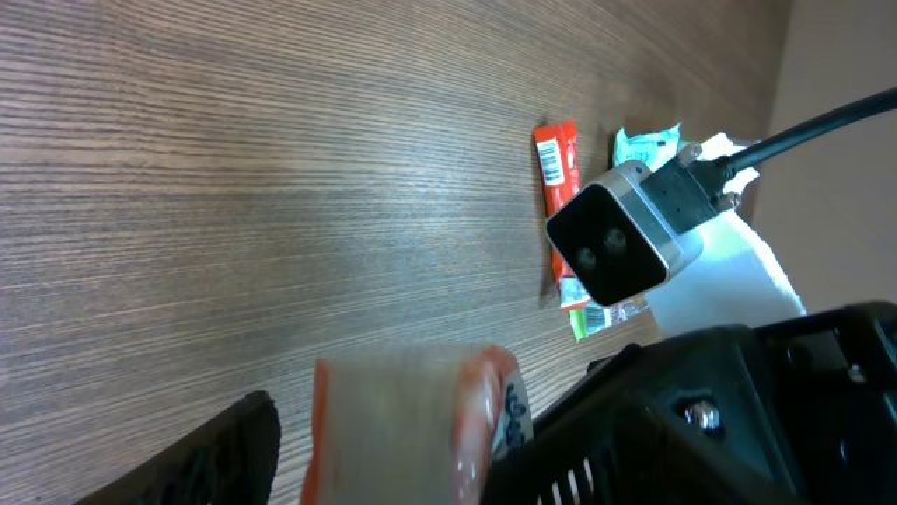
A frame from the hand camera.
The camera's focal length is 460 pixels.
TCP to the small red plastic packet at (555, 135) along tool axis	26.2cm
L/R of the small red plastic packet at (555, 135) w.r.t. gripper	right
